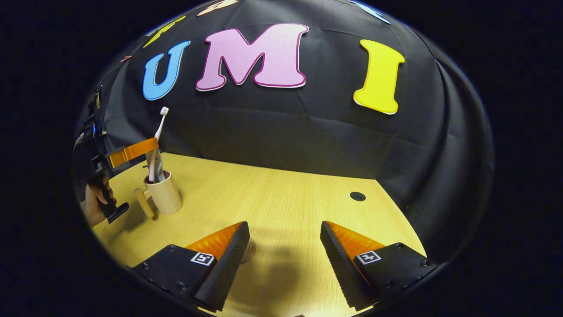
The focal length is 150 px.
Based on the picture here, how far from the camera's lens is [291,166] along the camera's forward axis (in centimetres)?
53.1

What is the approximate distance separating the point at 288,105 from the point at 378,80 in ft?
1.06

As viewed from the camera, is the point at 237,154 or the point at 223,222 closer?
the point at 223,222

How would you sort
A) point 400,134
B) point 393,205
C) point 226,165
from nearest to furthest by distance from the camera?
point 393,205
point 400,134
point 226,165

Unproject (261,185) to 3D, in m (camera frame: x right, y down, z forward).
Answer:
(-0.064, 0.096, 0.438)

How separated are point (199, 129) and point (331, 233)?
575 mm

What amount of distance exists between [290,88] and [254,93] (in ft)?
0.37

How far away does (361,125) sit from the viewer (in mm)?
404

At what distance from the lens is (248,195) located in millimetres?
384

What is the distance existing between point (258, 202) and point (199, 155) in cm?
41.7

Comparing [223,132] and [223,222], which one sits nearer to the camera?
[223,222]

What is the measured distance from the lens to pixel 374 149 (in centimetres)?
43.3

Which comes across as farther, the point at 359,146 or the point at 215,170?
the point at 215,170

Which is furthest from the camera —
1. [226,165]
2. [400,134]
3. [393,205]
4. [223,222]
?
[226,165]

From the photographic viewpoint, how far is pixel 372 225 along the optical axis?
261 millimetres

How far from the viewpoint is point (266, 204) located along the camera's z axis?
1.153ft

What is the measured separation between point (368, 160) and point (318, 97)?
0.31 m

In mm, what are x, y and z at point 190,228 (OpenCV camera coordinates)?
(-198, 169, 228)

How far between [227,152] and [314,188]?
36.3 cm

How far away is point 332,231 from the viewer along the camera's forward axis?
11.3cm

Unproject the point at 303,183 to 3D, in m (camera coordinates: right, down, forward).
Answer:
(0.072, 0.094, 0.465)

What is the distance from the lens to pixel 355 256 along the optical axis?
0.06m

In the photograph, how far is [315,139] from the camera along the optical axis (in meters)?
0.46
